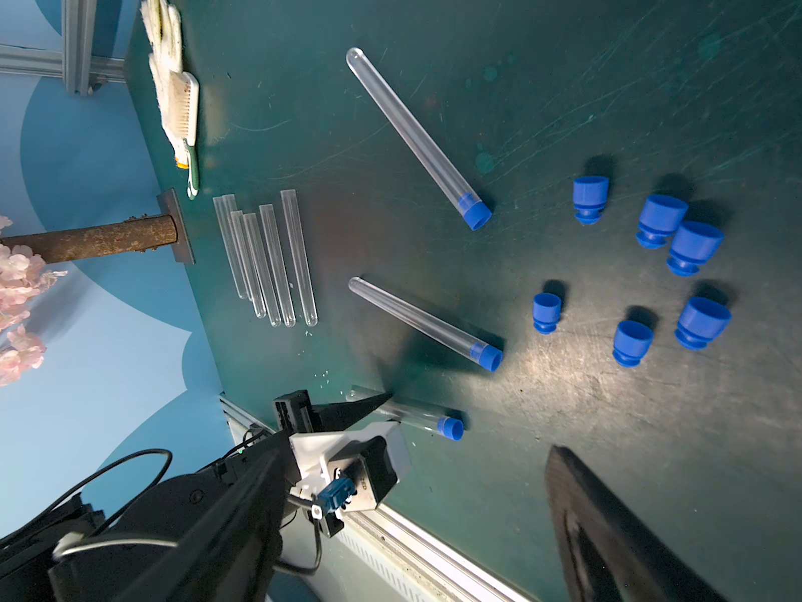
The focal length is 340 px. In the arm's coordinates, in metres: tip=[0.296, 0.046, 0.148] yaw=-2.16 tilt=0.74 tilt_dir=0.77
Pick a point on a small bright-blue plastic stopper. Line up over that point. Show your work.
Small bright-blue plastic stopper: pixel (634, 335)
Where the gripper would land: (575, 312)
Gap right in the image ≈ 0.031 m
Gap up in the image ≈ 0.002 m
Image right, in the arm's axes = (cos(yaw), sin(yaw)) = (cos(-2.16), sin(-2.16)) = (-0.556, -0.831)
Image up, in the arm's axes = (-sin(yaw), cos(yaw)) = (0.831, -0.556)
Move = gap right × image right + gap up × image up = 0.031 × (-0.556, -0.831) + 0.002 × (0.831, -0.556) = (-0.016, -0.027) m
Goal = tip + move = (0.296, 0.046) + (-0.016, -0.027) = (0.280, 0.019) m
Length of the move = √((-0.016)² + (-0.027)²) = 0.031 m
Lined up before the move (within 0.02 m)? 0.031 ≥ 0.02, so no
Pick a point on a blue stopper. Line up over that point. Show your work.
Blue stopper: pixel (704, 318)
Where the gripper would land: (575, 312)
Gap right in the image ≈ 0.055 m
Gap up in the image ≈ 0.017 m
Image right, in the arm's axes = (cos(yaw), sin(yaw)) = (cos(-2.16), sin(-2.16)) = (-0.556, -0.831)
Image up, in the arm's axes = (-sin(yaw), cos(yaw)) = (0.831, -0.556)
Move = gap right × image right + gap up × image up = 0.055 × (-0.556, -0.831) + 0.017 × (0.831, -0.556) = (-0.016, -0.055) m
Goal = tip + move = (0.296, 0.046) + (-0.016, -0.055) = (0.280, -0.009) m
Length of the move = √((-0.016)² + (-0.055)²) = 0.057 m
Lined up before the move (within 0.02 m)? 0.057 ≥ 0.02, so no
